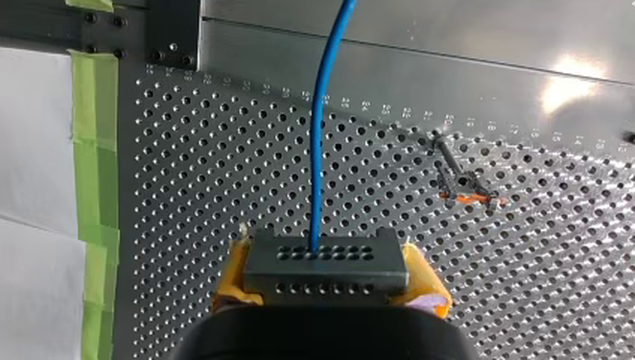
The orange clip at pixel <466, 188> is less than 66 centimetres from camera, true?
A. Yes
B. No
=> A
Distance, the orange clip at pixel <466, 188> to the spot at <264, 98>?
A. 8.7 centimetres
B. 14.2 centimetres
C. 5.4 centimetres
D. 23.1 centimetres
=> D
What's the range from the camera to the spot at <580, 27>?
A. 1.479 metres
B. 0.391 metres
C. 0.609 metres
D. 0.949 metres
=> B
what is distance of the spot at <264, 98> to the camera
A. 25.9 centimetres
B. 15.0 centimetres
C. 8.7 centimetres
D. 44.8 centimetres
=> D
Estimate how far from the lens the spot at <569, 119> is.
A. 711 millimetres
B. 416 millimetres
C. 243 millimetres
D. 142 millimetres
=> B
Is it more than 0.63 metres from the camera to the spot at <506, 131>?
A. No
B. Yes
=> A
